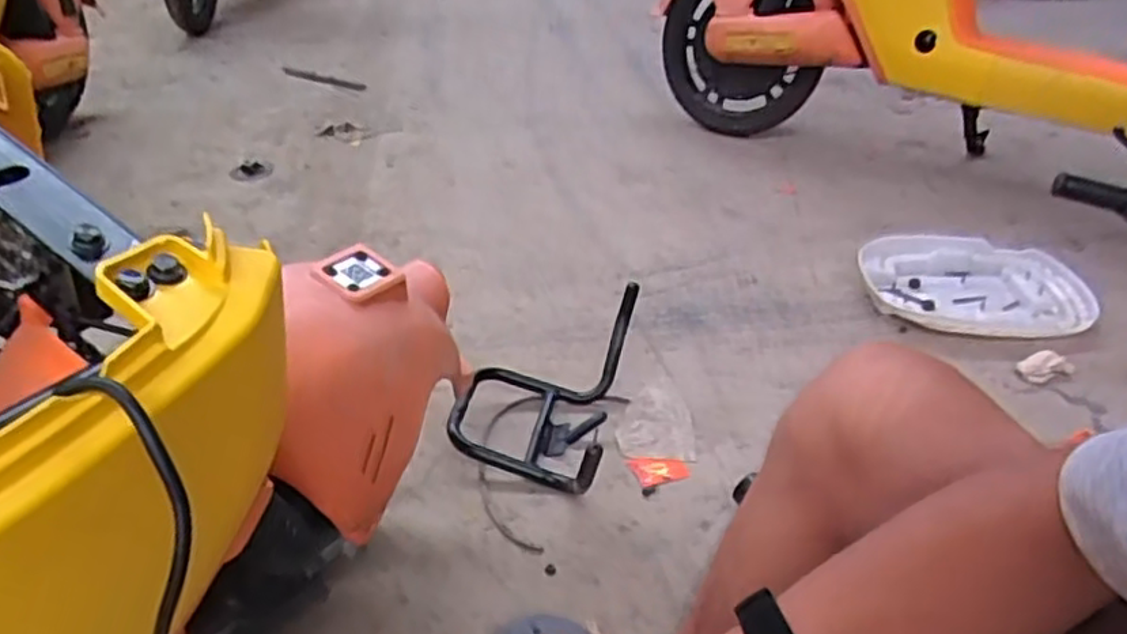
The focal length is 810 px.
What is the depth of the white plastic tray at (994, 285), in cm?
136.7
